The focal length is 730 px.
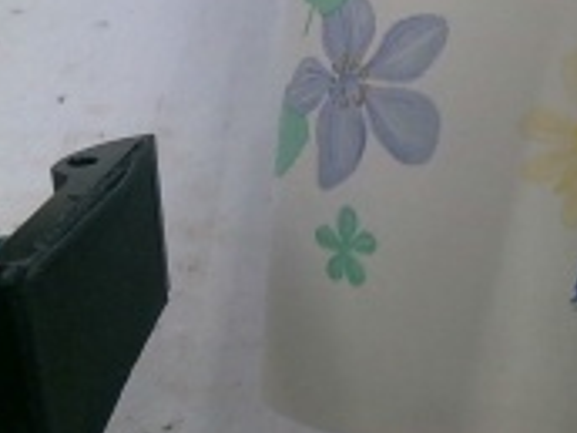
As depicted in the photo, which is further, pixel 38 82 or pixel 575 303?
pixel 38 82

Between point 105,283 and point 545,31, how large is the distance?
0.188ft

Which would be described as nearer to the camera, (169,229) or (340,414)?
(340,414)

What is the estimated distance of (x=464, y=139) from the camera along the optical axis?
0.232 ft

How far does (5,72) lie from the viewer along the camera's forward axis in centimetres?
25.2

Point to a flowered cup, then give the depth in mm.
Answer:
(474,135), 71 mm

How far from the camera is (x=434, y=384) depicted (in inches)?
2.87

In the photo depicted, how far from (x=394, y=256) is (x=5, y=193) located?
18.5 cm

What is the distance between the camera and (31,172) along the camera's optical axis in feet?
0.76

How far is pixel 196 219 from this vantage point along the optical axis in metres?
0.22

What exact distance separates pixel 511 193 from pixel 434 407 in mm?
23

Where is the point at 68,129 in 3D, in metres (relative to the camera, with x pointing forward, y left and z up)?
(0.238, 0.069, 0.028)

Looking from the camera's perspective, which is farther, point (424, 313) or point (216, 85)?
point (216, 85)

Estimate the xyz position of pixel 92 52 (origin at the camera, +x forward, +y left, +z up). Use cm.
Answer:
(25.1, 6.6, 5.6)

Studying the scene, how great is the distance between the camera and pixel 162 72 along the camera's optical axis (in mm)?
244

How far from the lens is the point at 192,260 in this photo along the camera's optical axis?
0.699 ft

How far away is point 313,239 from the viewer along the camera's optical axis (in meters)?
0.08
